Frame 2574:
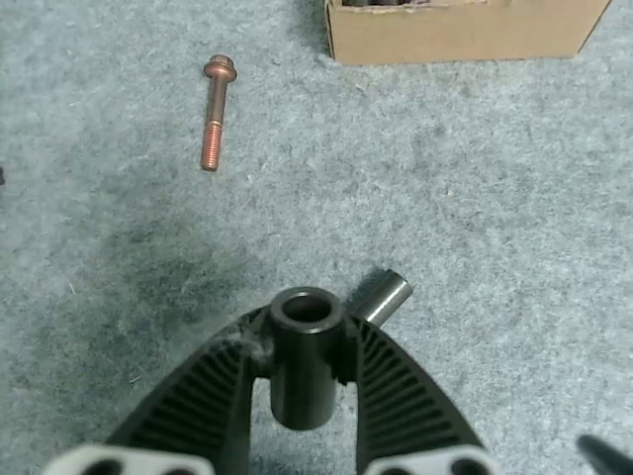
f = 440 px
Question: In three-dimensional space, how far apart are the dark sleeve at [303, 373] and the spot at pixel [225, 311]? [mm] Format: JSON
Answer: {"answer_mm": 136}

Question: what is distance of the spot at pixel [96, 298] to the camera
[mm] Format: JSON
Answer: {"answer_mm": 246}

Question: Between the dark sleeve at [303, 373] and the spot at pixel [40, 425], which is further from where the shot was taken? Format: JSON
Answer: {"answer": "spot at pixel [40, 425]"}

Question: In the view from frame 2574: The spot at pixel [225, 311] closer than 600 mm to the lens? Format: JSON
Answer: {"answer": true}

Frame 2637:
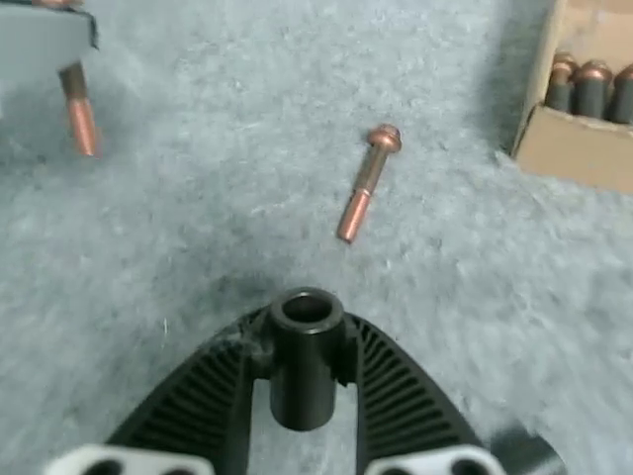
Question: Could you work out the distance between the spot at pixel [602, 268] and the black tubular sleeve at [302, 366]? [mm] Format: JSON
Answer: {"answer_mm": 191}

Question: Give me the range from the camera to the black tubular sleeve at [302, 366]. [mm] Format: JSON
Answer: {"answer_mm": 112}

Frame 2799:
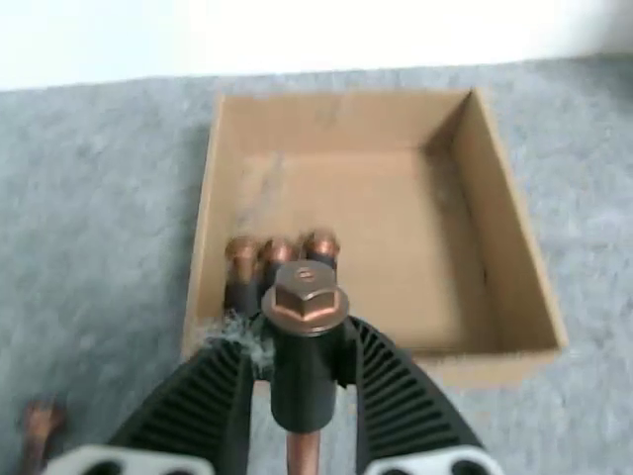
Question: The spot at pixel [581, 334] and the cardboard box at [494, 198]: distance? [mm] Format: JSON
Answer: {"answer_mm": 89}

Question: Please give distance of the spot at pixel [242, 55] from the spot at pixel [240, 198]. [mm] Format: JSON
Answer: {"answer_mm": 135}

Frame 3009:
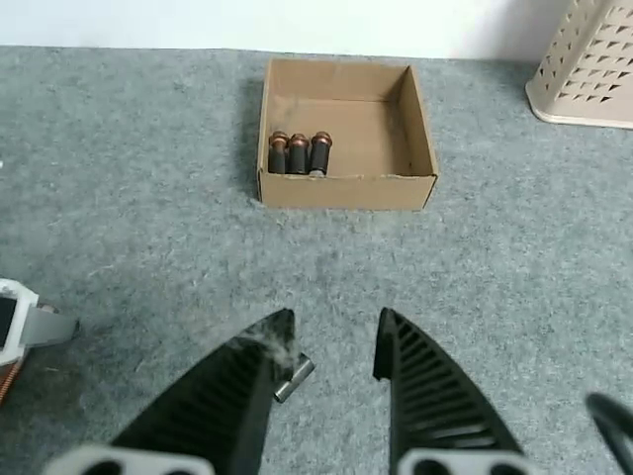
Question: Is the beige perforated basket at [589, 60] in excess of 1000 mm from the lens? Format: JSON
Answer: {"answer": false}

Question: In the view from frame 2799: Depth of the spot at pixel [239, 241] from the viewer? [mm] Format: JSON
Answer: {"answer_mm": 257}

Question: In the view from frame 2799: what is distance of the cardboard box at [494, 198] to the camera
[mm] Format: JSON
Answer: {"answer_mm": 253}

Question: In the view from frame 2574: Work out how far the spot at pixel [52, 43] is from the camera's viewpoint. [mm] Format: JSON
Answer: {"answer_mm": 311}

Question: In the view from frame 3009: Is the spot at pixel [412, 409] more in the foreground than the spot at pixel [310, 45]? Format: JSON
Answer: {"answer": true}

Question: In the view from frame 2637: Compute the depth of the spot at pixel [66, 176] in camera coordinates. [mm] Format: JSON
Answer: {"answer_mm": 285}

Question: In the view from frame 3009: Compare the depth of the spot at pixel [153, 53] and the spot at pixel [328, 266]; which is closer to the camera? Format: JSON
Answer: {"answer": "spot at pixel [328, 266]"}

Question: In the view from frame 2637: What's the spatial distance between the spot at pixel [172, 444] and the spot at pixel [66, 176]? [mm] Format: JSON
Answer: {"answer_mm": 259}

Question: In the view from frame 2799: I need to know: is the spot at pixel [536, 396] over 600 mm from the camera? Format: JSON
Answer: {"answer": false}

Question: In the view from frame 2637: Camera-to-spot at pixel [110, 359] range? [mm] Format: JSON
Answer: {"answer_mm": 222}

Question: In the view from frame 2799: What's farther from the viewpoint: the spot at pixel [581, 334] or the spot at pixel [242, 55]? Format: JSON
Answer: {"answer": "spot at pixel [242, 55]"}

